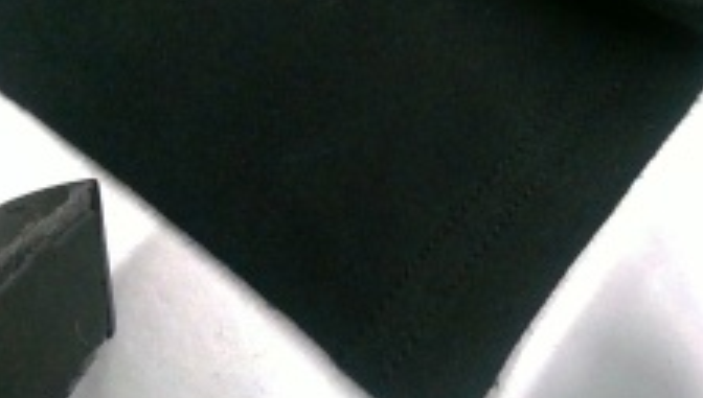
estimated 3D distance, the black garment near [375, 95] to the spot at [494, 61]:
23 millimeters
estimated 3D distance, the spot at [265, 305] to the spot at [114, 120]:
38 millimeters
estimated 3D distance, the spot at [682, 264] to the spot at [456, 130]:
43 millimeters
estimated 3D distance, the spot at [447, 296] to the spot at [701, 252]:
44 millimeters
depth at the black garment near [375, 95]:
114 millimeters
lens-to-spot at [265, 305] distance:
101 millimeters
